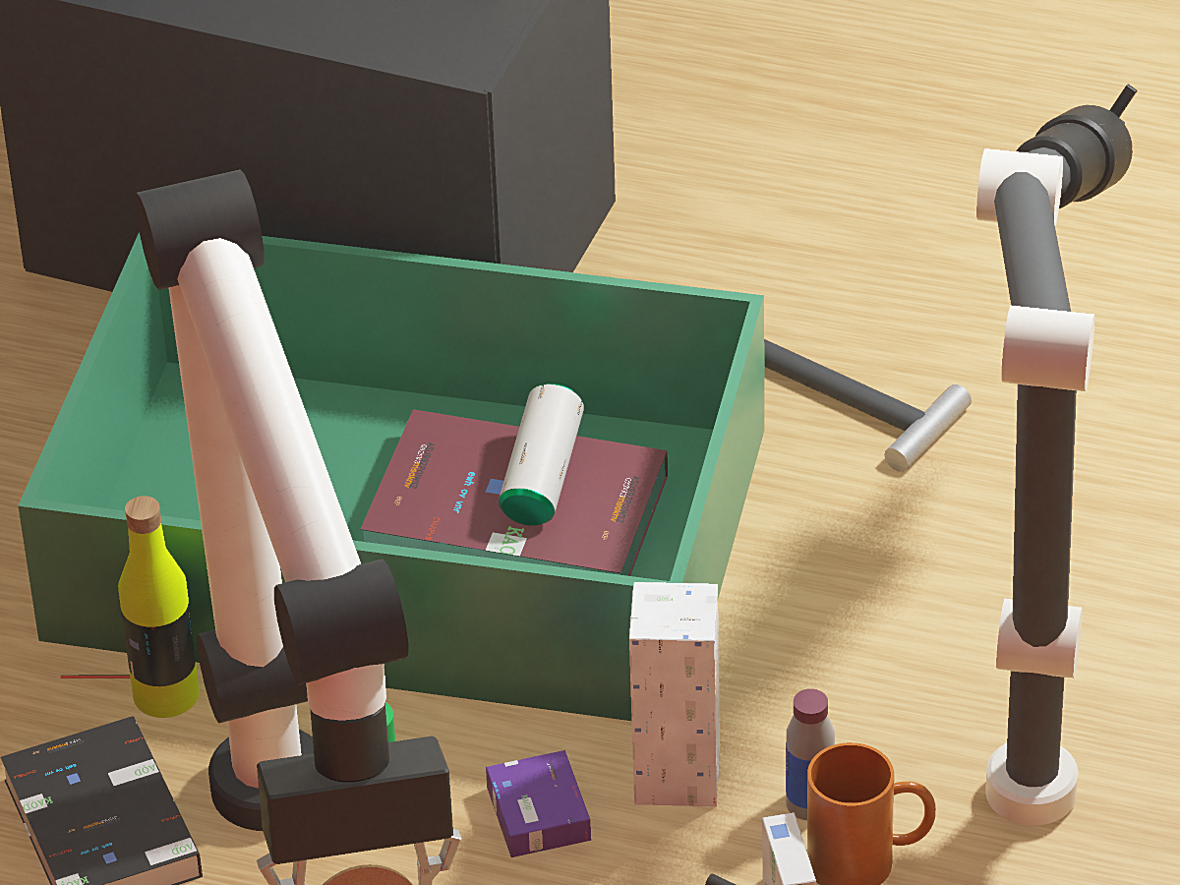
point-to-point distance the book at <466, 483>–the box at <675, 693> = 0.44 m.
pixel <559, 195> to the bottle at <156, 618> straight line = 0.68 m.
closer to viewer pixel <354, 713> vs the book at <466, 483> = Pixel <354, 713>.
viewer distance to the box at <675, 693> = 3.95 m.
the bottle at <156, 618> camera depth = 4.06 m.
